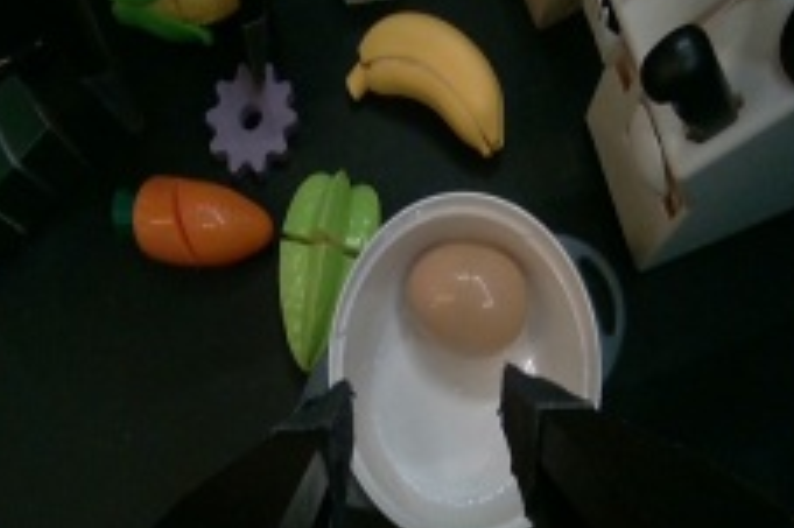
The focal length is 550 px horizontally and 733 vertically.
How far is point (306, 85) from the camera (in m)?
0.307
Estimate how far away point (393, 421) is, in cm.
27.0
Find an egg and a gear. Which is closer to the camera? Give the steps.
Egg: at (470, 298), depth ≈ 25.1 cm
Gear: at (250, 124), depth ≈ 30.3 cm
Depths: 25.1 < 30.3
Answer: egg
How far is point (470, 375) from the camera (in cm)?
27.3
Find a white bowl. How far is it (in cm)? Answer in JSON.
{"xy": [431, 449], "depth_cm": 26.8}
